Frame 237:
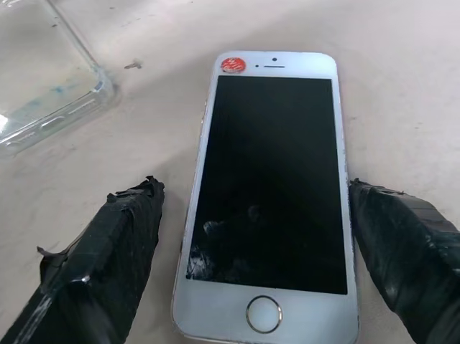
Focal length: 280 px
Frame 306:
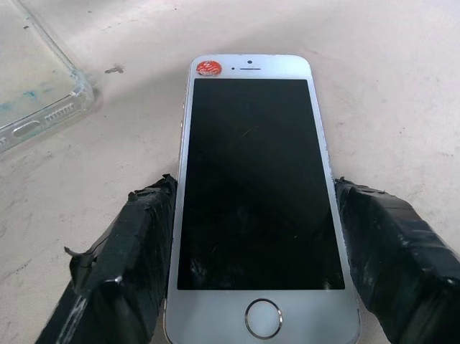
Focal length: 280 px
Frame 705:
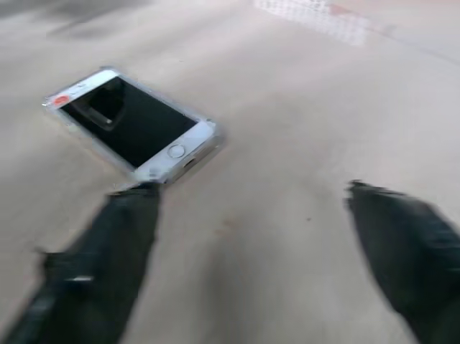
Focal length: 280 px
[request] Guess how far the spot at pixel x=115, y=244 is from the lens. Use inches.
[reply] 2.6
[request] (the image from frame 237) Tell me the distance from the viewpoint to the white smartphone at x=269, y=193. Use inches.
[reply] 3.8
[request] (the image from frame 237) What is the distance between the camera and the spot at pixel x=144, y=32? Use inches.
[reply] 5.9
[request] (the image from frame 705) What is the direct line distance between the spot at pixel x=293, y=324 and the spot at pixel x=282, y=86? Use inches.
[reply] 5.6
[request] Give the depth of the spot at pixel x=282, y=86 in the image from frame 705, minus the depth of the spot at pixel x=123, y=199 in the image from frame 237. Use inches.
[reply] 4.3
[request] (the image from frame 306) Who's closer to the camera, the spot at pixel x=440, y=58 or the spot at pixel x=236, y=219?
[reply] spot at pixel x=236, y=219
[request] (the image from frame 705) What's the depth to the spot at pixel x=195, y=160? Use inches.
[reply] 6.0
